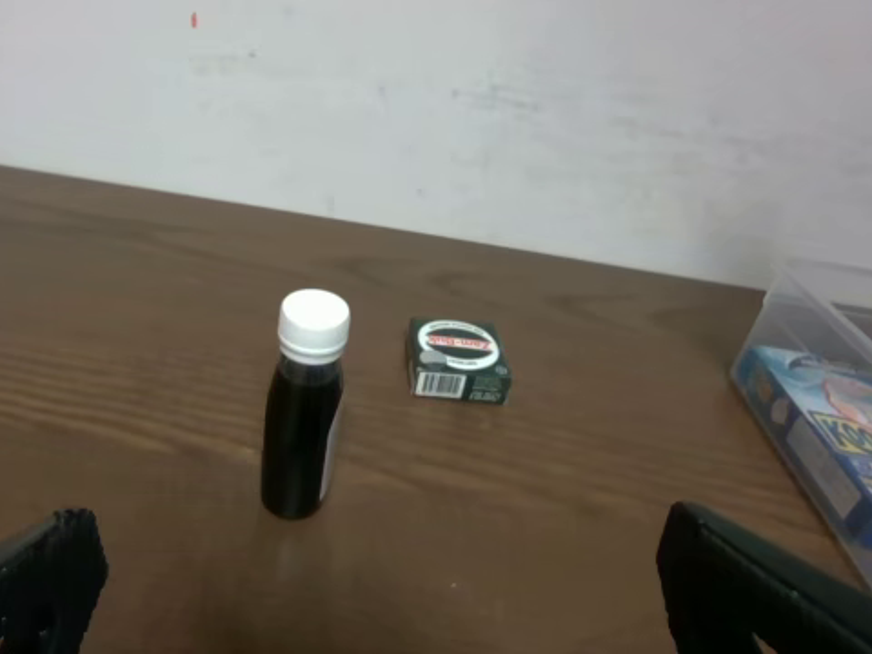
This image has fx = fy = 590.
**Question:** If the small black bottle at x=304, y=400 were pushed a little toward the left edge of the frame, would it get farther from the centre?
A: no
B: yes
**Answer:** B

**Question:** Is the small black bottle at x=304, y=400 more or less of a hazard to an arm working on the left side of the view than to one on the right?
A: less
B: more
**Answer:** B

